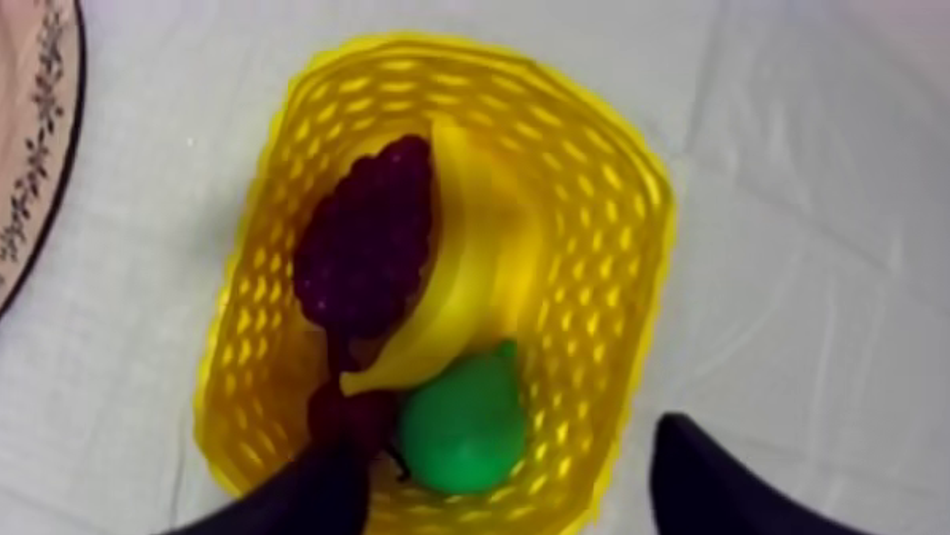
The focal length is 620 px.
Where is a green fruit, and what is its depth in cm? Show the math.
Location: (463, 414)
Endpoints: (399, 429), (522, 412)
Span in the image = √((522 − 399)² + (429 − 412)²) = 124 px
Actual span ≈ 6.1 cm
Depth = focal length × actual span ÷ span in the image = 620 × 6.1 ÷ 124 = 30.5 cm
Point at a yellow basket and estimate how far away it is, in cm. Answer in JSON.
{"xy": [397, 80], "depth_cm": 26.5}
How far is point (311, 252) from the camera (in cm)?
27.1
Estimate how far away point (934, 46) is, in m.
0.436
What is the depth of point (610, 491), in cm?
37.5
